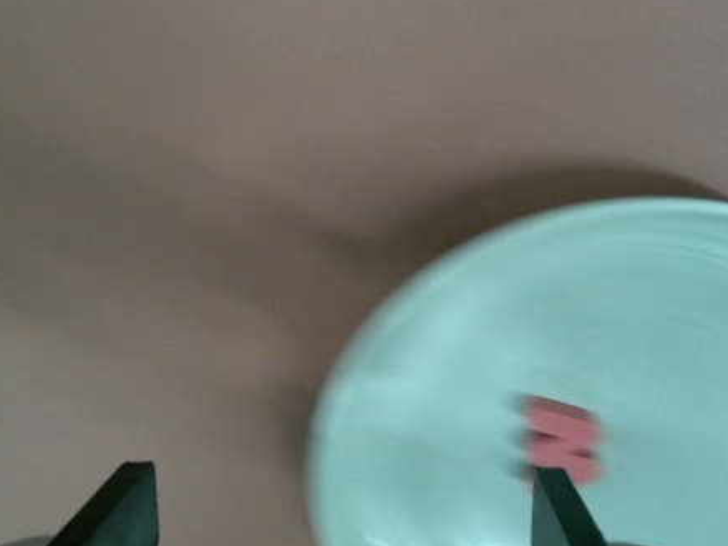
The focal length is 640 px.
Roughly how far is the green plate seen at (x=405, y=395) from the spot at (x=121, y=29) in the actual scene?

14.2 cm.

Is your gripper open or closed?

open

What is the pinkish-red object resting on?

a light teal plate

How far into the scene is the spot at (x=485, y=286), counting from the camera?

19.2 cm.

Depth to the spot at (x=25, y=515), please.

26.8 cm.

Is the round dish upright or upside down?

upright

